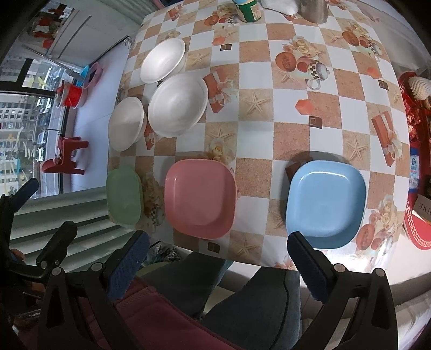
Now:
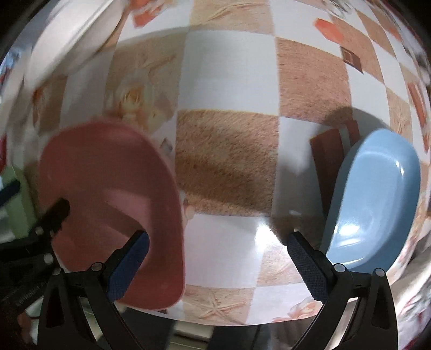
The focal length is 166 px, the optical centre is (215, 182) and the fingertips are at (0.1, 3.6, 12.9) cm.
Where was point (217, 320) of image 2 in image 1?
[245, 257]
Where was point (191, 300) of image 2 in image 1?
[233, 241]
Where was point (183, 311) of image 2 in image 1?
[228, 249]
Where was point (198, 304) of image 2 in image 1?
[236, 244]
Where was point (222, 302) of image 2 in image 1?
[248, 242]
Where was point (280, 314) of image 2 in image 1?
[278, 259]
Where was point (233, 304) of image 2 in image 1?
[253, 244]
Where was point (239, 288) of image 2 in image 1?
[256, 234]
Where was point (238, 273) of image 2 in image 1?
[256, 226]
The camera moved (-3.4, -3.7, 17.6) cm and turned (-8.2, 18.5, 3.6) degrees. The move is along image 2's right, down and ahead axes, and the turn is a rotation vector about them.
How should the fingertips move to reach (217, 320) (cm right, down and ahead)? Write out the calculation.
In image 1: (245, 257)
Lens distortion: too large to triangulate
Estimated depth: about 12.4 cm
Right of the camera: about 0.3 cm
Down from the camera: about 13.9 cm
Offset = (right, down, depth) - fingertips = (0.3, 13.9, 12.4) - (0.1, 3.6, 12.9) = (0.2, 10.3, -0.5) cm
Would closing now pinch that exact spot? no
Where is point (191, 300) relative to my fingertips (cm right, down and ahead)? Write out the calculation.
In image 1: (233, 241)
Lens distortion: too large to triangulate
Estimated depth: about 12.0 cm
Right of the camera: about -2.2 cm
Down from the camera: about 10.6 cm
Offset = (right, down, depth) - fingertips = (-2.2, 10.6, 12.0) - (0.1, 3.6, 12.9) = (-2.3, 7.0, -0.9) cm
Would closing now pinch that exact spot? no
